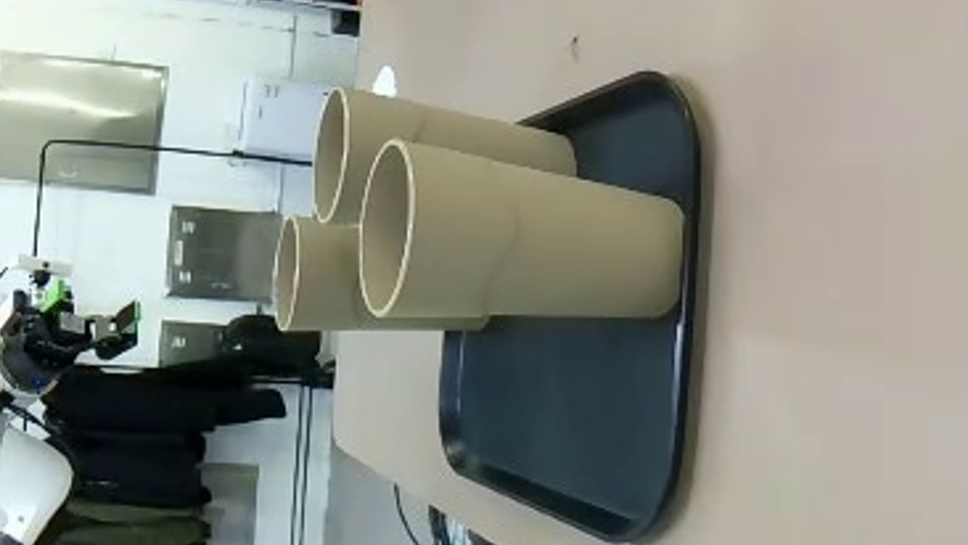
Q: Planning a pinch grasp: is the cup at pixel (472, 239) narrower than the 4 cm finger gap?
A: no
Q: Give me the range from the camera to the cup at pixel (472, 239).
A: About 43.5 cm from the camera.
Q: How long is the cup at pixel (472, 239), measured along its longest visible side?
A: 16.8 cm, roughly.
